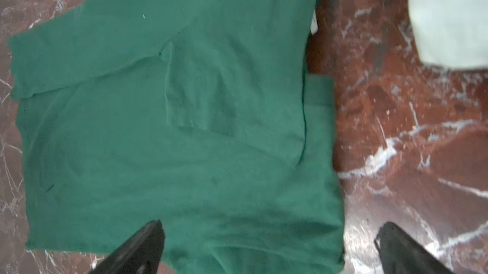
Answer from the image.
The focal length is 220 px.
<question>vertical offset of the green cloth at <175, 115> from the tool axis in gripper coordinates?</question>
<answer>0.050 meters down</answer>
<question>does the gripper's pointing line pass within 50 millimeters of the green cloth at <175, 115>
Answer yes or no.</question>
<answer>No</answer>
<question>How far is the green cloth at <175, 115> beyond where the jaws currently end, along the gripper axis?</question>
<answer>0.188 meters</answer>
